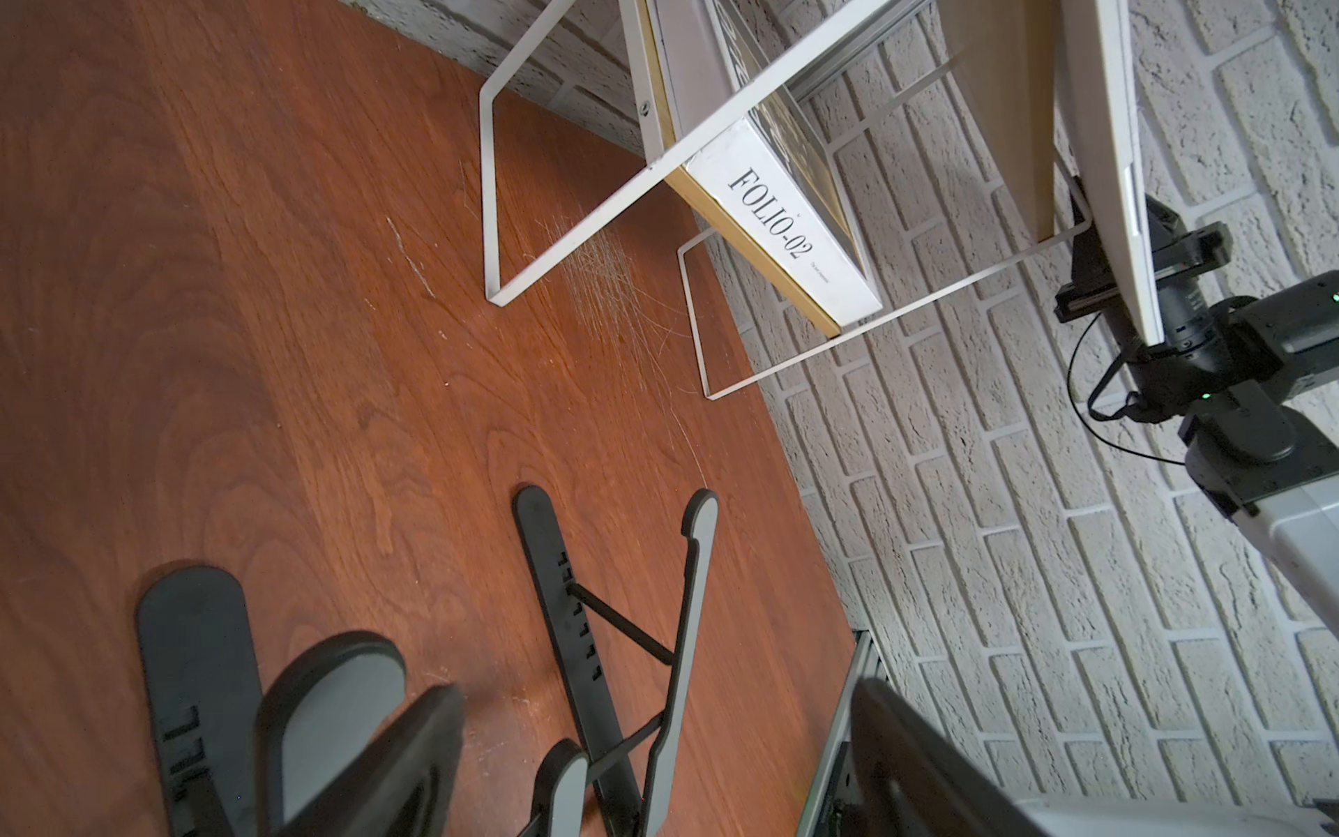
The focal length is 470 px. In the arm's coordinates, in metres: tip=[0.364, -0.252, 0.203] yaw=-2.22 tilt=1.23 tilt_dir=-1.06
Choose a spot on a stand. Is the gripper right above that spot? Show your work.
Stand: at (583, 667)
Where the gripper would land: (330, 730)
Error right in the image ~ 0.134 m
Error up in the image ~ 0.037 m
Image right, in the arm's axes = (cos(yaw), sin(yaw)) = (cos(-2.22), sin(-2.22)) = (-0.605, -0.797)
Image up, in the arm's axes = (-sin(yaw), cos(yaw)) = (0.797, -0.605)
Move = error right * image right + error up * image up = 0.134 * (-0.605, -0.797) + 0.037 * (0.797, -0.605) = (-0.052, -0.129) m
Goal = tip + move = (0.364, -0.252) + (-0.052, -0.129) = (0.312, -0.381) m
Length of the move = sqrt((-0.052)**2 + (-0.129)**2) = 0.139 m
Lined up (within 0.02 m)? 0.139 >= 0.02, so no
